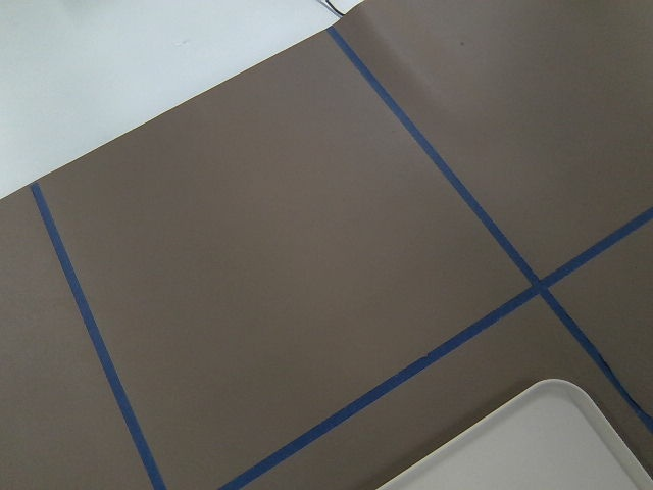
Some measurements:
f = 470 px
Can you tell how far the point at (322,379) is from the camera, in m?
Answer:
0.448 meters
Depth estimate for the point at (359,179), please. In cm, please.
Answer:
51.9 centimeters
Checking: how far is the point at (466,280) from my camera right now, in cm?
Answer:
47.2 centimeters
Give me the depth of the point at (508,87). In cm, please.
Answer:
54.8 centimeters
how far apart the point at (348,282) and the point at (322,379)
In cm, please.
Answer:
9.8 centimeters
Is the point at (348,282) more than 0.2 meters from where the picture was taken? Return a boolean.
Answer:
true
